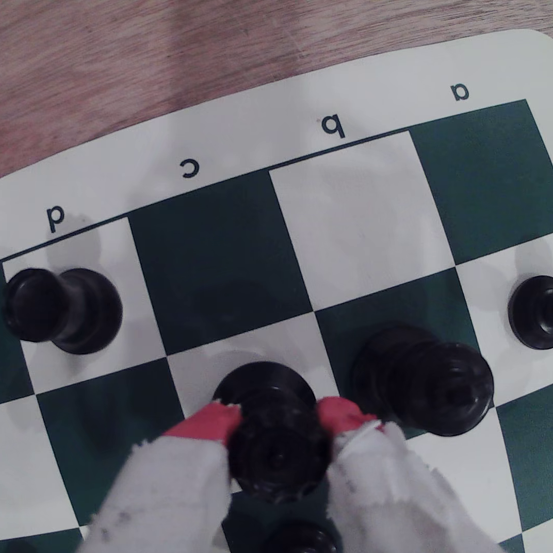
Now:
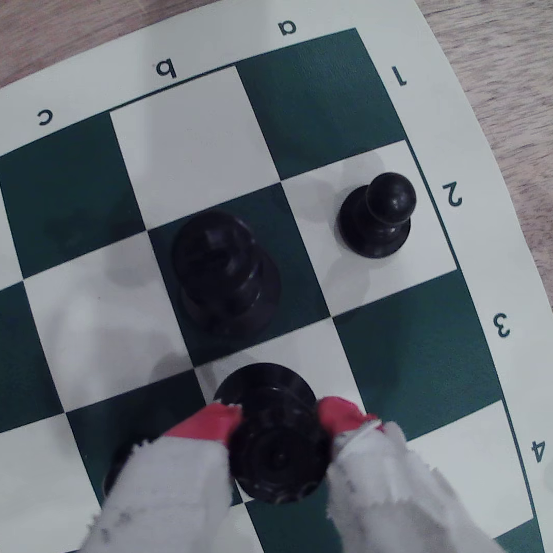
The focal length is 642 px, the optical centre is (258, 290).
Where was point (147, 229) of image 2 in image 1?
[314, 309]
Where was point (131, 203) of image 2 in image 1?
[296, 280]
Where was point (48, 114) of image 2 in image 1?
[193, 165]
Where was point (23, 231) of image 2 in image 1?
[167, 301]
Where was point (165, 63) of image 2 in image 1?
[332, 119]
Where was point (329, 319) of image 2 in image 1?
[493, 408]
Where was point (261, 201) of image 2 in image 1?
[436, 286]
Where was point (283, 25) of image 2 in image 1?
[456, 88]
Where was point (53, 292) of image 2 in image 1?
[203, 373]
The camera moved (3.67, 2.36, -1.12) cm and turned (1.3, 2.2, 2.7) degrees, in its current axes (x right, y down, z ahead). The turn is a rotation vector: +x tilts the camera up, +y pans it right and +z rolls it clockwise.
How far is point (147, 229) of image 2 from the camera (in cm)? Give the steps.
Same point in image 1: (314, 309)
Lens distortion: small
With the camera's turn undone = (314, 309) rotated by (-1.3, -2.2, -2.7) degrees = (290, 321)
Disparity in x = 290 - 147 = 143 px
Pixels from centre = 290 - 258 = 32 px
Depth = (focal length × move right - pixels from centre × move ahead) / disparity = (642 × 3.67 - 32 × (-1.12)) / 143 = (2356.14 - (-35.84)) / 143 = 2391.98 / 143 = 16.7 cm
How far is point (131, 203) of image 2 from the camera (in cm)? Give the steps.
Same point in image 1: (296, 280)
Lens distortion: small
With the camera's turn undone = (296, 280) rotated by (-1.3, -2.2, -2.7) degrees = (271, 293)
Disparity in x = 271 - 131 = 140 px
Pixels from centre = 271 - 258 = 13 px
Depth = (focal length × move right - pixels from centre × move ahead) / disparity = (642 × 3.67 - 13 × (-1.12)) / 140 = (2356.14 - (-14.56)) / 140 = 2370.7 / 140 = 16.9 cm
